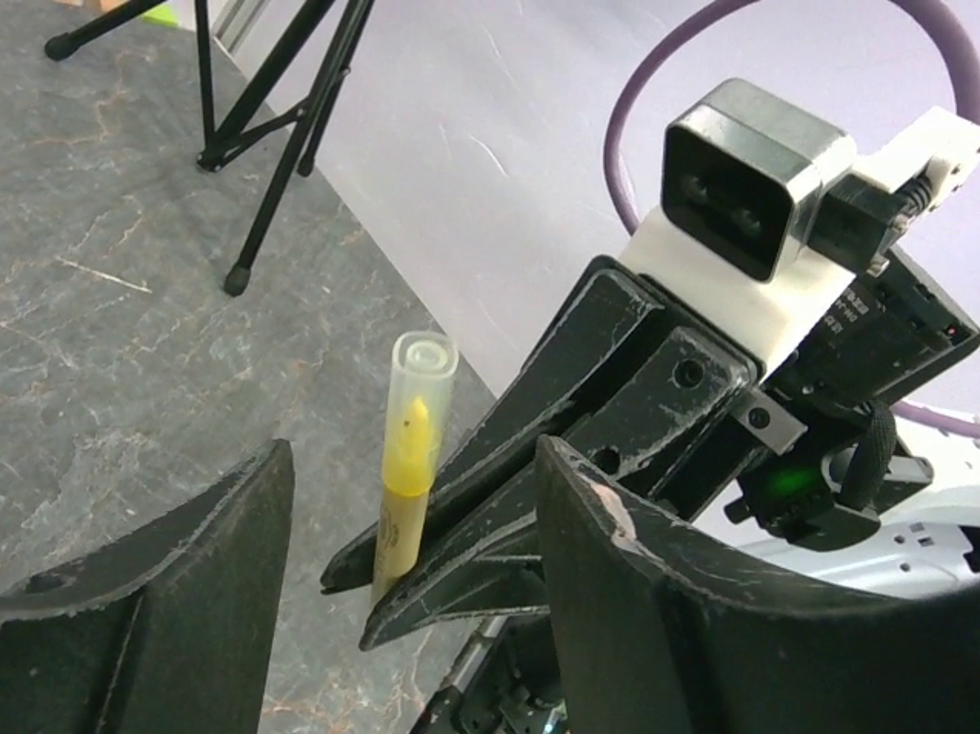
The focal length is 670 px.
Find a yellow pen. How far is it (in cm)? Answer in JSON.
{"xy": [426, 357], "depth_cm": 12.7}
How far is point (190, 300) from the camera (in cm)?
53.1
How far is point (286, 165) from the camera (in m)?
0.535
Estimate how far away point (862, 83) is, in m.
0.588
